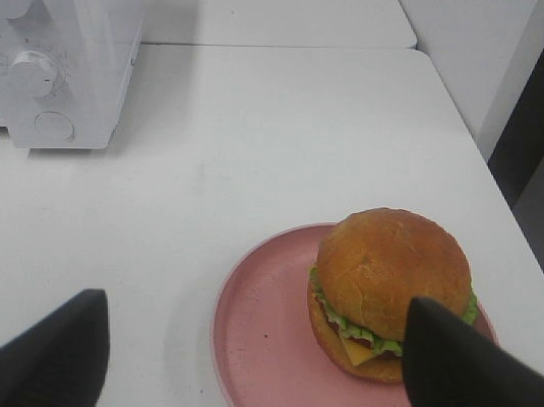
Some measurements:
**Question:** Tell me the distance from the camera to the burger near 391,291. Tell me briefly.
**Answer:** It's about 31.6 cm away.

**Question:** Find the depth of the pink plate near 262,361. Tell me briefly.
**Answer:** It's roughly 37.1 cm from the lens.

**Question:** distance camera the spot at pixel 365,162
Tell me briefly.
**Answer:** Roughly 53.6 cm from the viewpoint.

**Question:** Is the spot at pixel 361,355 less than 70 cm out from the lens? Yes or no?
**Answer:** Yes

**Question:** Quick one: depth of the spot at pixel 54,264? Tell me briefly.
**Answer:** 43.2 cm.

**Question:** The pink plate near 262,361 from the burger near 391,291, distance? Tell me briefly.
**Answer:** About 11.5 cm, straight-line.

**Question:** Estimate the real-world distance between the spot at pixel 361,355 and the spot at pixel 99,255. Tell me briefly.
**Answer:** Roughly 23.8 cm in a straight line.

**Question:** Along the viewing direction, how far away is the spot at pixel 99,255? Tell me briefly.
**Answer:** It's roughly 43.9 cm from the lens.

